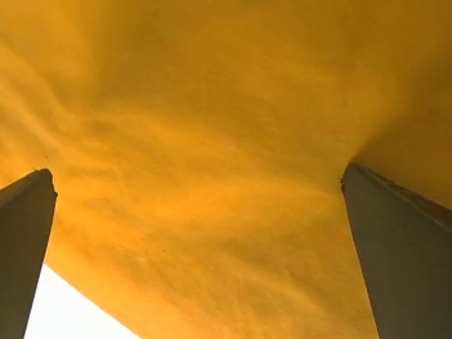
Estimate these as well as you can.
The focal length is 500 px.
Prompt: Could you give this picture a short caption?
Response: Gripper close to yellow-orange fabric

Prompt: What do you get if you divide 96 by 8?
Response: Dividing 96 by 8 gives 12.

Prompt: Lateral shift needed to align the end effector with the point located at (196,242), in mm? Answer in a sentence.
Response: The side offset from the fingertips to the point located at (196,242) works out to 2 mm left.

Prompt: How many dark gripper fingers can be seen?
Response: Two

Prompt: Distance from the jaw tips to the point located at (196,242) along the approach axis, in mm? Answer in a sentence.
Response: Counting only the direction the gripper points, the point located at (196,242) is ahead of the jaw tips by 5 mm.

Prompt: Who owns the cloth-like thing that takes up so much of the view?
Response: The photo doesn't show who owns it, so I can't tell.

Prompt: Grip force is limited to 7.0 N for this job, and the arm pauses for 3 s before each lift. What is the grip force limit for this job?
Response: 7.0 N

